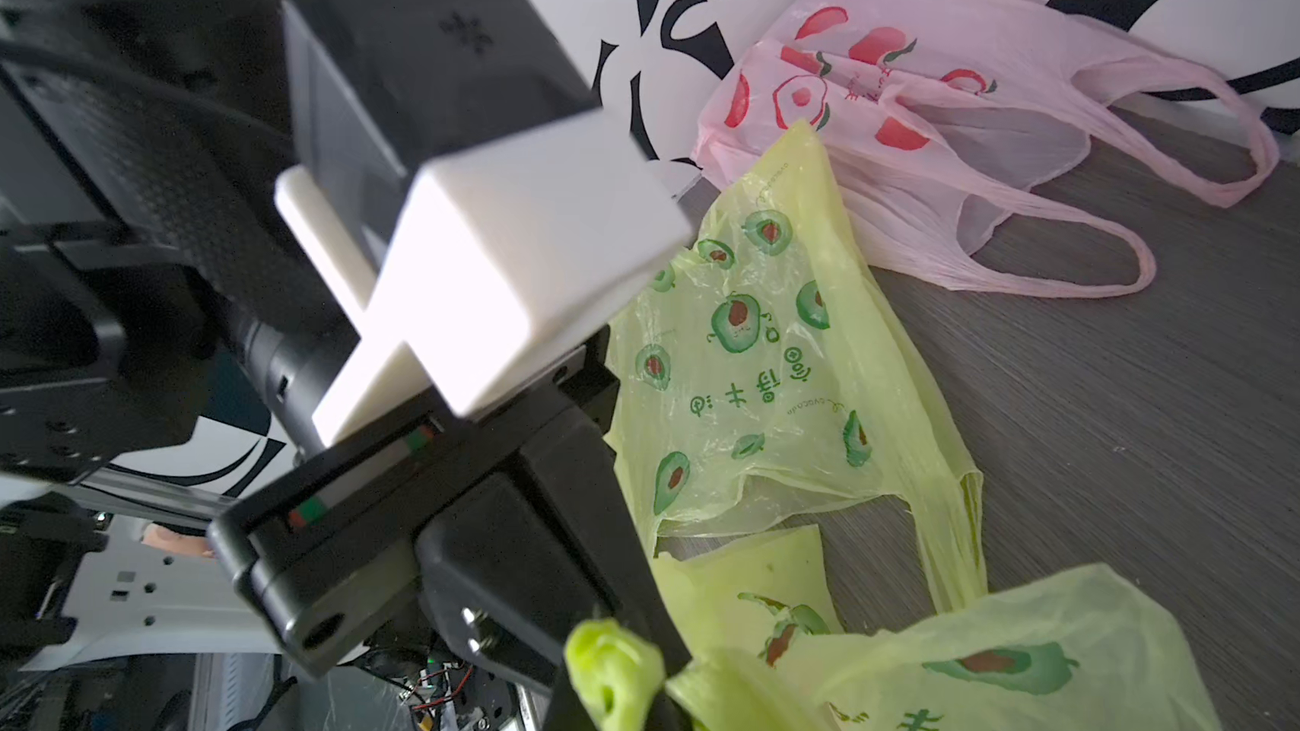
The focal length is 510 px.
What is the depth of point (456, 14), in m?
0.063
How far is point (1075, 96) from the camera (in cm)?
40.9
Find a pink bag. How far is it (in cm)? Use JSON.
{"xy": [954, 87], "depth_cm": 46.6}
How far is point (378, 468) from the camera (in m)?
0.107
